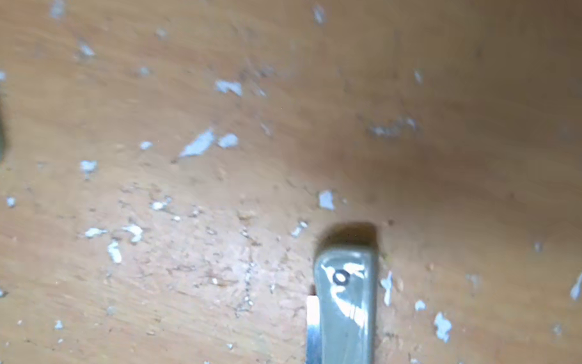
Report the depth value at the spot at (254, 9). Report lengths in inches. 5 in
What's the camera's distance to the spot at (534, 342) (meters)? 0.15 m
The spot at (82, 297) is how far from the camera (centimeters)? 16 cm
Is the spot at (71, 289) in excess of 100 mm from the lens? yes
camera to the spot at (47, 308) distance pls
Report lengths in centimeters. 17 cm
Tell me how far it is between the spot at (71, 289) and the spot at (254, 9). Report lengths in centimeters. 12 cm
